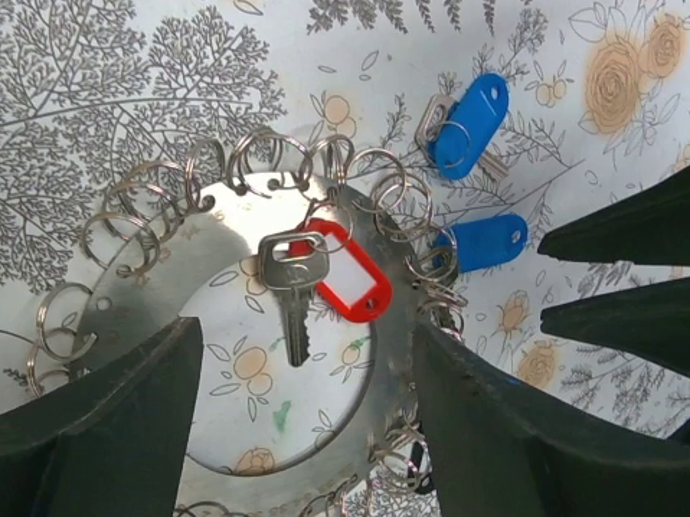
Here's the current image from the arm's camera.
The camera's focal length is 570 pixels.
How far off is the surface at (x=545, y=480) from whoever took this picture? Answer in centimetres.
6.5 centimetres.
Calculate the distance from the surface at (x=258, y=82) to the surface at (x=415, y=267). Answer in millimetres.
94 millimetres.
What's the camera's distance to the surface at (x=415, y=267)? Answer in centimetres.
22.7 centimetres.
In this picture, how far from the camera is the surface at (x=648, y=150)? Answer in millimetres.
300 millimetres.
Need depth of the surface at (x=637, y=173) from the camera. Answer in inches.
11.8 inches.
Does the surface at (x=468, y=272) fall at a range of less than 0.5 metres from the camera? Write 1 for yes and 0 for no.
1
